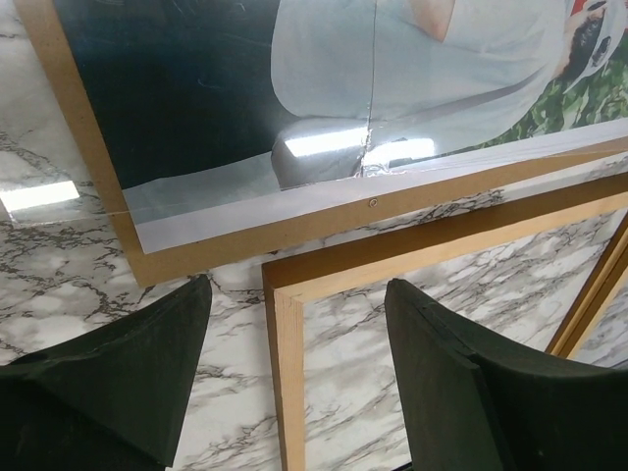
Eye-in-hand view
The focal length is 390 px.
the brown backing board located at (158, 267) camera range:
0.168 meters
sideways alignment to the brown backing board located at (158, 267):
0.063 meters to the left
